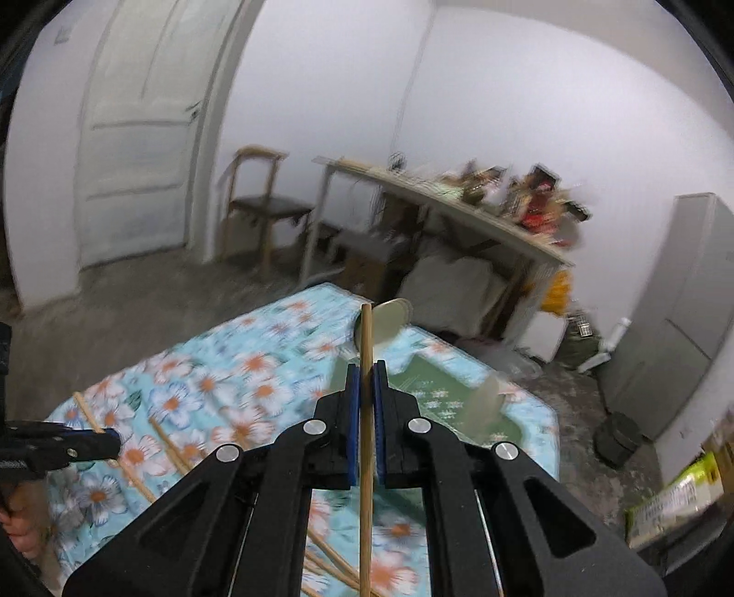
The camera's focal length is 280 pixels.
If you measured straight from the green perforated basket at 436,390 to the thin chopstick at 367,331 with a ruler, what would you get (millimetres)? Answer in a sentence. The distance from the green perforated basket at 436,390 to the thin chopstick at 367,331 is 154 mm.
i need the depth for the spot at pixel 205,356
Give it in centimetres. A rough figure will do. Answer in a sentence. The spot at pixel 205,356 sits 34 cm from the camera.
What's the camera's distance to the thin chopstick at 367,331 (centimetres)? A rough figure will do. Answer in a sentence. Along the camera's viewing axis, the thin chopstick at 367,331 is 14 cm out.
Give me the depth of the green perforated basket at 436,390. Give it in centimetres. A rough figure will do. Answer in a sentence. Seen from the camera, the green perforated basket at 436,390 lies at a depth of 26 cm.
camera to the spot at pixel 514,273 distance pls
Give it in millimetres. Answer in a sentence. Relative to the camera, the spot at pixel 514,273 sits at a depth of 1596 mm.
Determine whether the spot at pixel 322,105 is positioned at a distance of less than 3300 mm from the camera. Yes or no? yes
